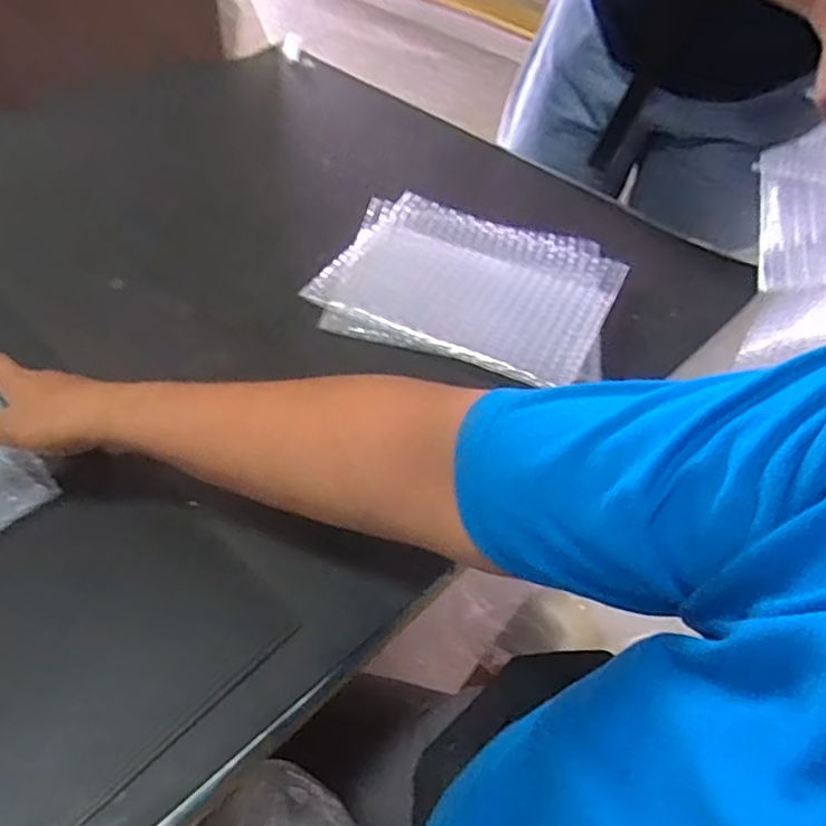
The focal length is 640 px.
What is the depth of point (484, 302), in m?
0.61
